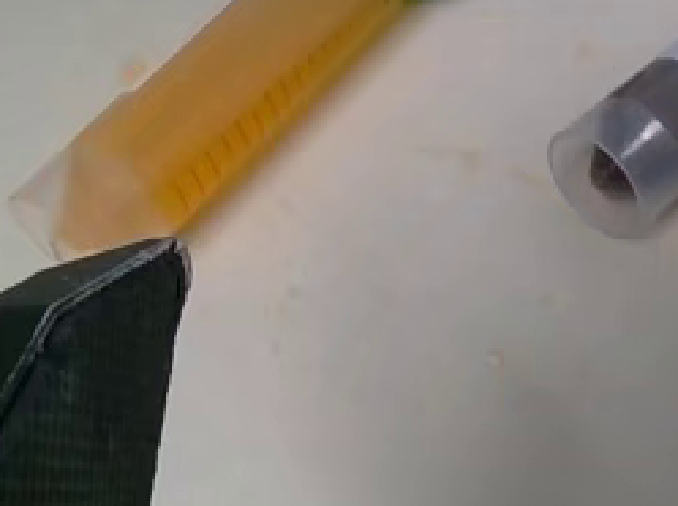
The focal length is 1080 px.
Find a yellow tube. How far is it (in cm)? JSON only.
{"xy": [170, 148], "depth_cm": 21.8}
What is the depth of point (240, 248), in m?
0.226
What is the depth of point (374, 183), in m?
0.240
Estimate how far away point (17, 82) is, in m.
0.244
